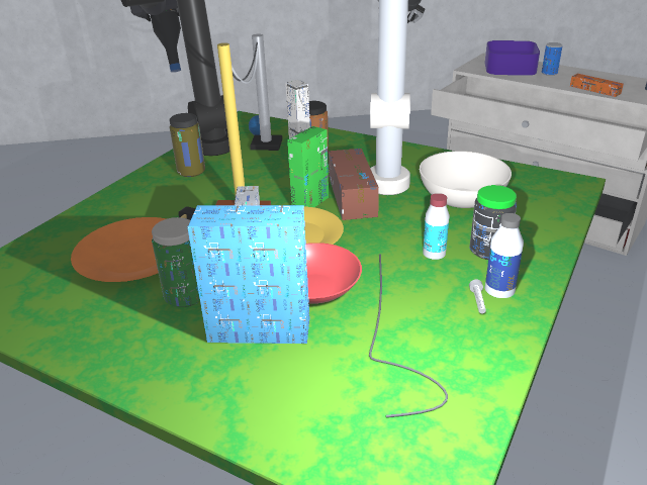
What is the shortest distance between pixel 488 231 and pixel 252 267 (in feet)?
1.536

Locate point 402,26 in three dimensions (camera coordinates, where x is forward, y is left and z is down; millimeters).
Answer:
(1246, -158, -431)

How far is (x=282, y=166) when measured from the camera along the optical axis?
155.0 cm

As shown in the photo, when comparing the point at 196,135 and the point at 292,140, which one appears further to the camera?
the point at 196,135

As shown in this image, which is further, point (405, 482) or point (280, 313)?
point (280, 313)

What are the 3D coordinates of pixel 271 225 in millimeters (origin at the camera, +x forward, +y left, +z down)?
(886, 74, -24)

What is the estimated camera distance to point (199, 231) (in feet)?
2.933

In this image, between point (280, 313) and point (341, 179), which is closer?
point (280, 313)

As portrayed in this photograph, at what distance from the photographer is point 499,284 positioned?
1.071 m

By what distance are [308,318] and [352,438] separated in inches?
9.64

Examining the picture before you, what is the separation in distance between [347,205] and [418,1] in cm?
65.2

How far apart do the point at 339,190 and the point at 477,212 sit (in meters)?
0.311

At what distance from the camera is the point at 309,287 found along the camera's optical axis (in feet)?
3.675

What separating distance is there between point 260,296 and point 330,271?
0.231 meters

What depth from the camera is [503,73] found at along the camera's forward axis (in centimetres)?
263.8

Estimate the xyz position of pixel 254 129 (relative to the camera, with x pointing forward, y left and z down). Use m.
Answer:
(1.678, 0.186, -0.303)

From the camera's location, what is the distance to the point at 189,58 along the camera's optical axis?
1.521 metres

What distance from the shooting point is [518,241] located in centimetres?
103.0

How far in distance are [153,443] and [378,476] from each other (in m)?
1.266

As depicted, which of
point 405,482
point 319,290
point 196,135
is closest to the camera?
point 405,482

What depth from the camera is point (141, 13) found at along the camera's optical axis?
1.635 meters

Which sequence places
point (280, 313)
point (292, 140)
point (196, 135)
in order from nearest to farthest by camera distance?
1. point (280, 313)
2. point (292, 140)
3. point (196, 135)

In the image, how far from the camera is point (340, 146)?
164.1 centimetres
